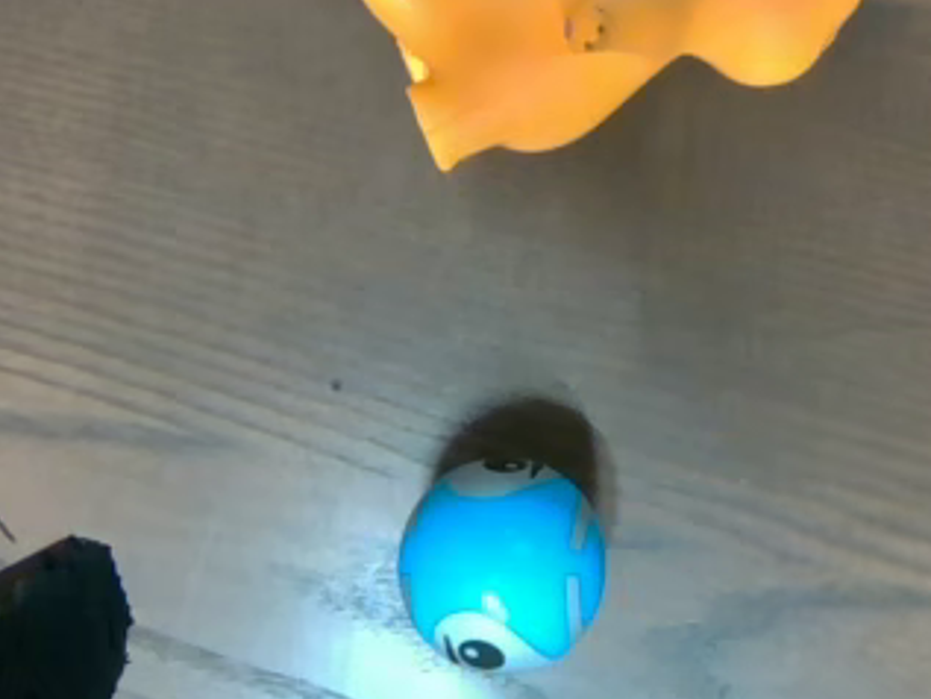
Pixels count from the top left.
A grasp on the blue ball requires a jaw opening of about 0.056 m.
